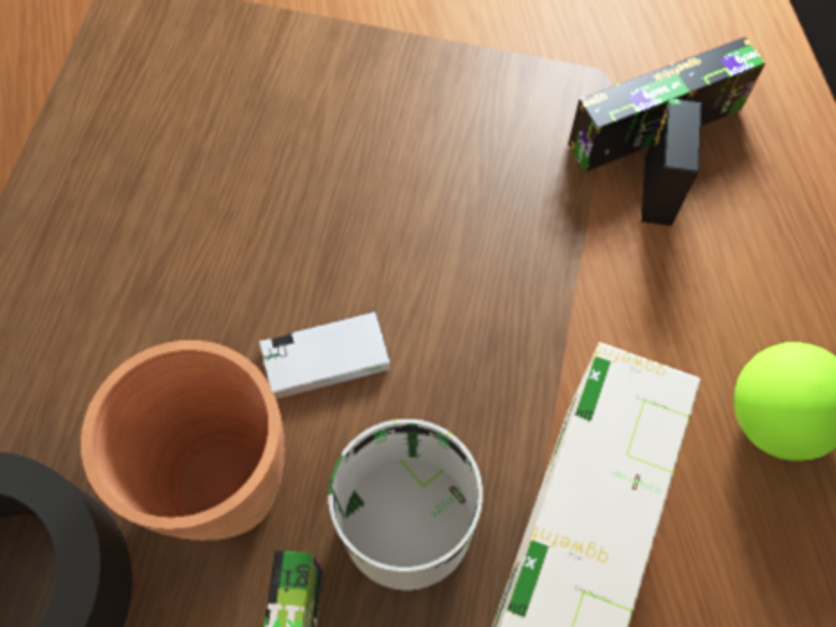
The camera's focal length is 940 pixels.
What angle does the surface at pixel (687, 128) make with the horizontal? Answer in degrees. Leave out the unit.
0

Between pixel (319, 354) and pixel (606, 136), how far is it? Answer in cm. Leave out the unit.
19.3

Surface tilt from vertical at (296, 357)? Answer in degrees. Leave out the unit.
90

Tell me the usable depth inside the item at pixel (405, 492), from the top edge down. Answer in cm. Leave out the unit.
5.7

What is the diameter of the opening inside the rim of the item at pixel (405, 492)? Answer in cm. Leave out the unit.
6.2

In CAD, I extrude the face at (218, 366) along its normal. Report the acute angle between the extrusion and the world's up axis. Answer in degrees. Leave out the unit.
86

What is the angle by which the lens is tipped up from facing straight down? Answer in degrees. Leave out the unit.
24

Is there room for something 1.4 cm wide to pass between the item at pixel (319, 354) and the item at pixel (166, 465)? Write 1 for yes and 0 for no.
1

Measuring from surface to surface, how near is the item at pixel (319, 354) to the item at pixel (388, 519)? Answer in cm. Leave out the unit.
4.8

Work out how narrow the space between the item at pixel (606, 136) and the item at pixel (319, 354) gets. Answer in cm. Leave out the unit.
14.9

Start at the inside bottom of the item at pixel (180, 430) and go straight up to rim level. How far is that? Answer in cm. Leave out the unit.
8.9

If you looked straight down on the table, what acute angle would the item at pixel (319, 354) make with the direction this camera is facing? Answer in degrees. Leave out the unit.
75

